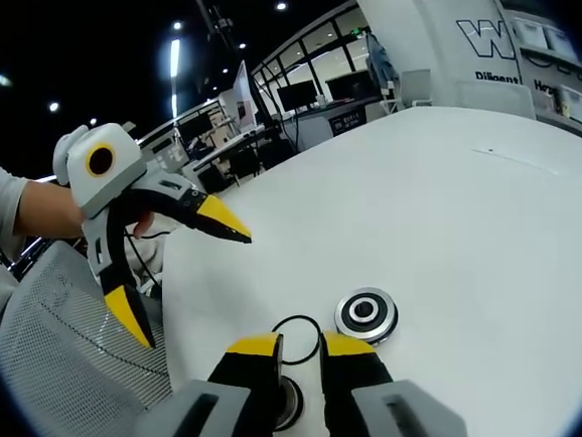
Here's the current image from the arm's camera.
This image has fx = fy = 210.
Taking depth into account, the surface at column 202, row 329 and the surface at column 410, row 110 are 104.5 cm apart.
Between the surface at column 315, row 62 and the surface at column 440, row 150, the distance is 431.2 cm.
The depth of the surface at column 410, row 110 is 76.2 cm.
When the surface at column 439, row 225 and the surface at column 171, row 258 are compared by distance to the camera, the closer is the surface at column 439, row 225.
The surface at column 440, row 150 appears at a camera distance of 32.7 cm.
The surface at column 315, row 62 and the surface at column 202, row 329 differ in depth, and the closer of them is the surface at column 202, row 329.
